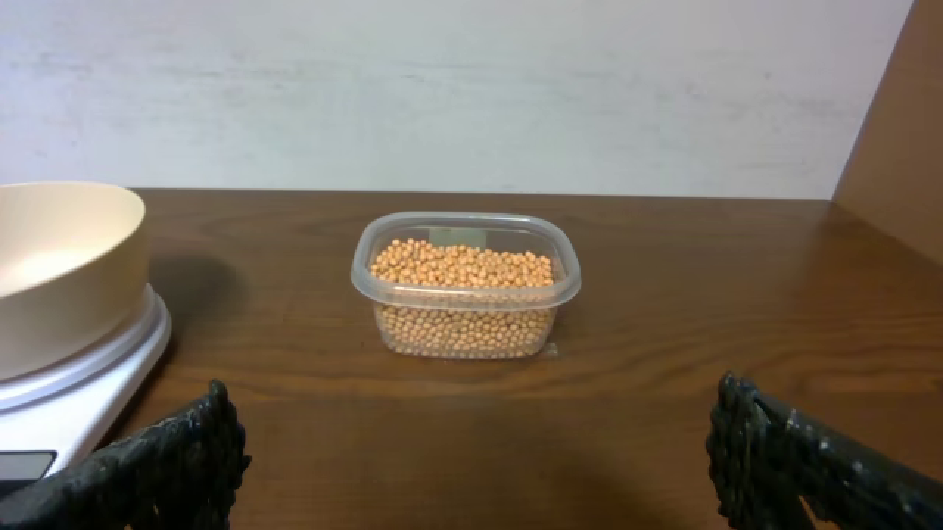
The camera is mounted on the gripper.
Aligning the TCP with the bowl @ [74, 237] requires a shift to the left.
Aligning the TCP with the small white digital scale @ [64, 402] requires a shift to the left.
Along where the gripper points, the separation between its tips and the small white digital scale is 14.3 cm.
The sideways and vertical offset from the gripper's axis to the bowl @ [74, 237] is 28.9 cm left and 5.6 cm down.
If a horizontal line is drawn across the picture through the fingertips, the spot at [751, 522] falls below it.
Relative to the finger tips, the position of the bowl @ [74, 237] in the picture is higher.
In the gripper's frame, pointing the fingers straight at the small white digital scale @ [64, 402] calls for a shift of 23.5 cm left and 11.7 cm down.
